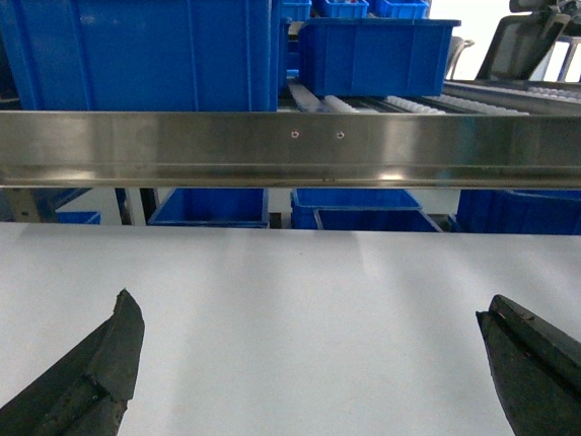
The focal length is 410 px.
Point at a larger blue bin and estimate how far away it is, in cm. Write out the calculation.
Location: (138, 43)
Edges: (3, 41), (270, 41)
Apparent size = 270 − 3 = 267 px
Physical size ≈ 31.9 cm
Distance from the camera = focal length × physical size / apparent size = 410 × 31.9 / 267 = 49.0 cm
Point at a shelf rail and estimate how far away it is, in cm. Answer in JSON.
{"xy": [249, 144], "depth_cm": 51.7}
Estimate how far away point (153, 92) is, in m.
0.505
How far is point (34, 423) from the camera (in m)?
0.069
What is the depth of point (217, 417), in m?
0.354
